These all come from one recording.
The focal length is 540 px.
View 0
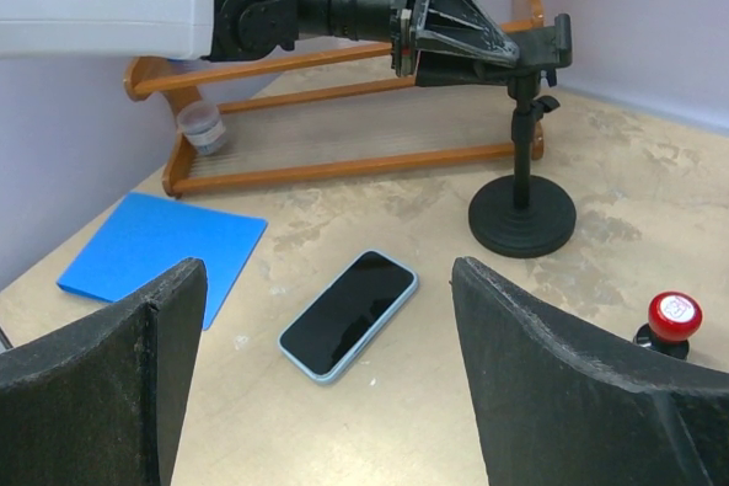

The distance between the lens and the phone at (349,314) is 54.5 centimeters.
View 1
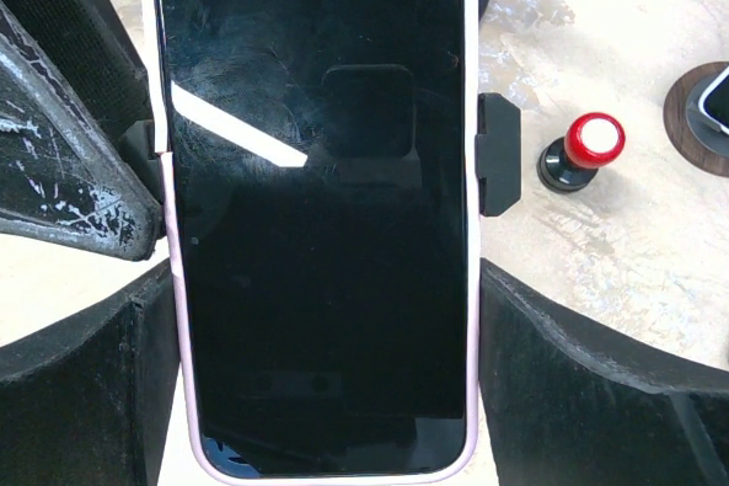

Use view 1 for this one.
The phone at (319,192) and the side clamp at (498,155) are 4.2 centimeters apart.
